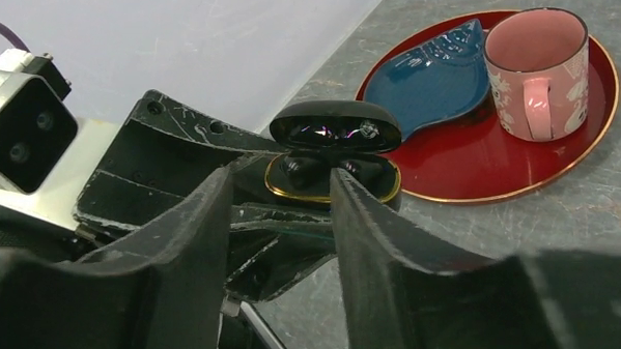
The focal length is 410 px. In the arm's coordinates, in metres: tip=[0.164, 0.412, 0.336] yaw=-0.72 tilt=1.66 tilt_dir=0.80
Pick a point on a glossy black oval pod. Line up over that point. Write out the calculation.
Glossy black oval pod: at (329, 134)
Where the gripper would land: (301, 199)
Error right in the picture: about 0.018 m
Error up in the picture: about 0.020 m
Picture right, in the arm's axes = (cos(yaw), sin(yaw)) = (cos(-0.72), sin(-0.72)) = (0.752, -0.659)
Picture up, in the arm's axes = (-sin(yaw), cos(yaw)) = (0.659, 0.752)
Move = error right * picture right + error up * picture up = 0.018 * (0.752, -0.659) + 0.020 * (0.659, 0.752) = (0.027, 0.003) m
Target = tip + move = (0.164, 0.412) + (0.027, 0.003) = (0.191, 0.415) m
Distance to move = sqrt(0.027^2 + 0.003^2) = 0.027 m
Lined up before moving (within 0.02 m)? 0.027 >= 0.02, so no
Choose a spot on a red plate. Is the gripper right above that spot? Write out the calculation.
Red plate: at (466, 162)
Where the gripper would land: (301, 199)
Error right in the picture: about 0.068 m
Error up in the picture: about 0.210 m
Picture right, in the arm's axes = (cos(yaw), sin(yaw)) = (cos(-0.72), sin(-0.72)) = (0.752, -0.659)
Picture up, in the arm's axes = (-sin(yaw), cos(yaw)) = (0.659, 0.752)
Move = error right * picture right + error up * picture up = 0.068 * (0.752, -0.659) + 0.210 * (0.659, 0.752) = (0.190, 0.113) m
Target = tip + move = (0.164, 0.412) + (0.190, 0.113) = (0.354, 0.525) m
Distance to move = sqrt(0.190^2 + 0.113^2) = 0.221 m
Lined up (within 0.02 m)? 0.221 >= 0.02, so no
